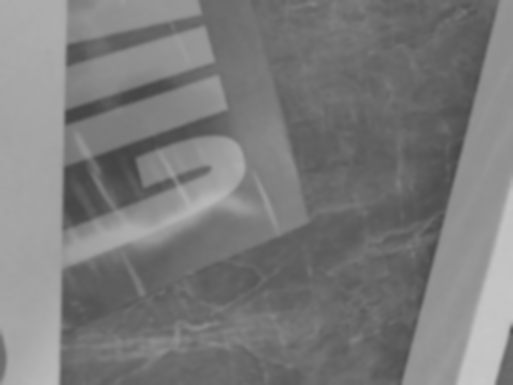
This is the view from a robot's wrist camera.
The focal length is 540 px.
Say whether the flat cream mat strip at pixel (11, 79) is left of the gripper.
Yes

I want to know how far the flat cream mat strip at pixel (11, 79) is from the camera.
About 0.131 metres

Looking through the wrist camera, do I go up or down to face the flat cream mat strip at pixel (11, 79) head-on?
Up

